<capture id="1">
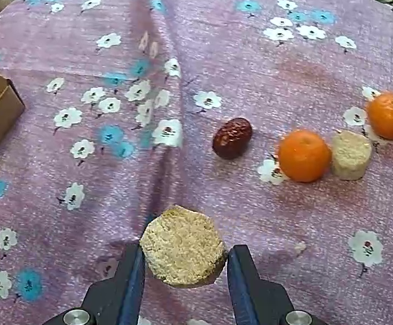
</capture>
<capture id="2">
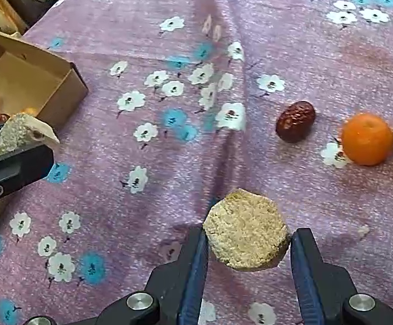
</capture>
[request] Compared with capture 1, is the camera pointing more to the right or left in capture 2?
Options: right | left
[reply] left
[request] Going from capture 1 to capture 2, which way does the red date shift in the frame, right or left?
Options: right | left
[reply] right
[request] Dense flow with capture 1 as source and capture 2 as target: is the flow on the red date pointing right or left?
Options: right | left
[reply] right
